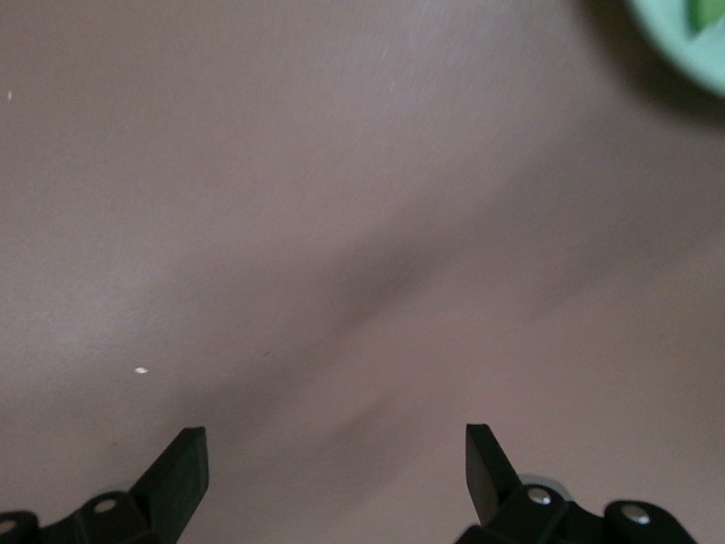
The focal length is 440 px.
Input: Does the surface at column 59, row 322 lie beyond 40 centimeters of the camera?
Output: no
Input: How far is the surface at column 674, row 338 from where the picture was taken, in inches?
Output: 9.5 inches
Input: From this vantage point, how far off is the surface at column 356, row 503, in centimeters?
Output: 25.2 centimeters
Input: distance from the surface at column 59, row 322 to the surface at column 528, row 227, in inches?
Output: 9.7 inches
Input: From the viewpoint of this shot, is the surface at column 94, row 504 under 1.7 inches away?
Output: no
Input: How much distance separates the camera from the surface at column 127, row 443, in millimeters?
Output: 237 millimeters
